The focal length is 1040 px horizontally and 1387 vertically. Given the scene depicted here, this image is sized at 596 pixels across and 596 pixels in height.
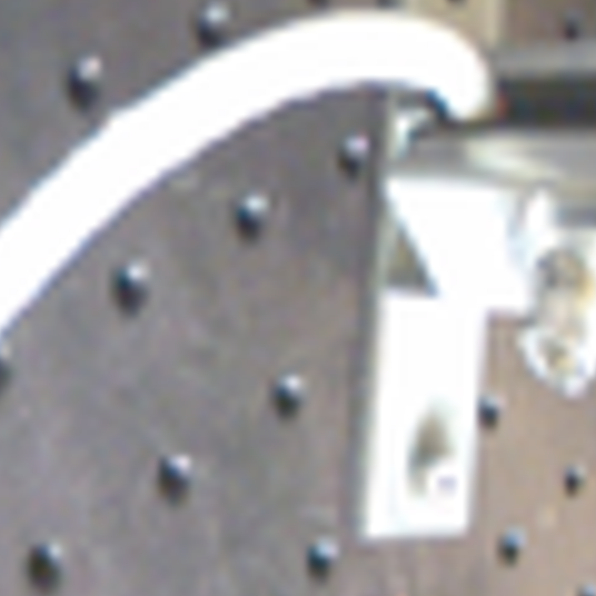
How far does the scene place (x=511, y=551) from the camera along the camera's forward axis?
227mm

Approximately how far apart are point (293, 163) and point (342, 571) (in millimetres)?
57

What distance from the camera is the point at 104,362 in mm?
157

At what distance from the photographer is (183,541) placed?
6.61 inches

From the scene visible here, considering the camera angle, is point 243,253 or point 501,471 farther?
point 501,471

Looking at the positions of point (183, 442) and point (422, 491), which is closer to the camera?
point (183, 442)

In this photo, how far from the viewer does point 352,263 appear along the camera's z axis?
19.0 centimetres

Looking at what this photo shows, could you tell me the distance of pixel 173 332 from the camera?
0.543 ft

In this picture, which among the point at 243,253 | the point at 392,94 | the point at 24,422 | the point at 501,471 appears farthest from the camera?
the point at 501,471

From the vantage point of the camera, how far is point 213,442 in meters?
0.171

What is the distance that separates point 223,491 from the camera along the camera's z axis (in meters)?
0.173

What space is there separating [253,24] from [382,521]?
7.3cm

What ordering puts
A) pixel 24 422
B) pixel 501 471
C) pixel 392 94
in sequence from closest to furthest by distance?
pixel 24 422 → pixel 392 94 → pixel 501 471

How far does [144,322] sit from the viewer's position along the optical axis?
162mm

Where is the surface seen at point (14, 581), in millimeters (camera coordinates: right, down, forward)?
(-41, 32, 149)

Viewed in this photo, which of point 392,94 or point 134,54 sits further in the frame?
point 392,94

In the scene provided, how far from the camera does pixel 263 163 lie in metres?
0.176

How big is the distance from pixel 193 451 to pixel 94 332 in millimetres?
24

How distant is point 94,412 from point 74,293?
14 mm

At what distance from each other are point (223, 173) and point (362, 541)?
0.060 metres

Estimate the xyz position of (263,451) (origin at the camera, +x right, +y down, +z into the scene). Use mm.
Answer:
(-6, 20, 178)

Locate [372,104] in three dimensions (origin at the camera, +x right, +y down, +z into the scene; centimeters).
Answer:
(1.4, -2.7, 19.2)
